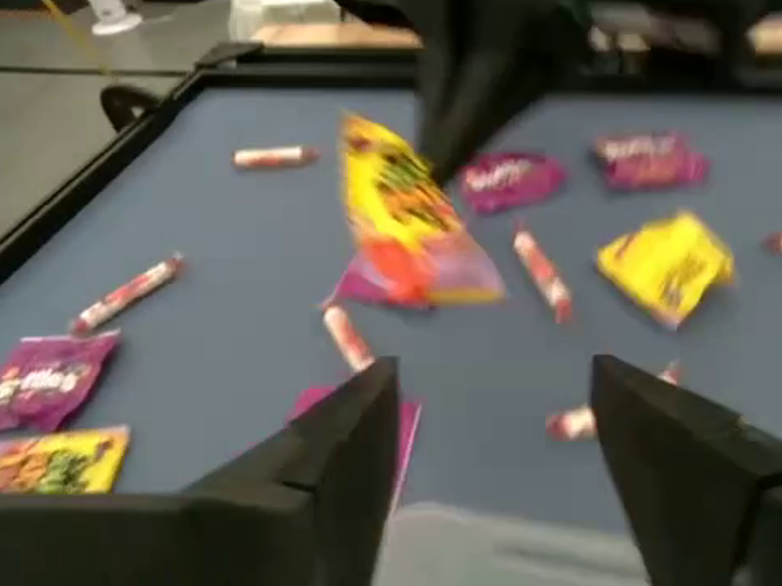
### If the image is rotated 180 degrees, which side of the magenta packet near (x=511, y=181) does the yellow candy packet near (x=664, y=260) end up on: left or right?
Left.

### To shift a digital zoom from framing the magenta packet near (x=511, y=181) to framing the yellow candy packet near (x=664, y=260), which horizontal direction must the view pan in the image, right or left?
Right.

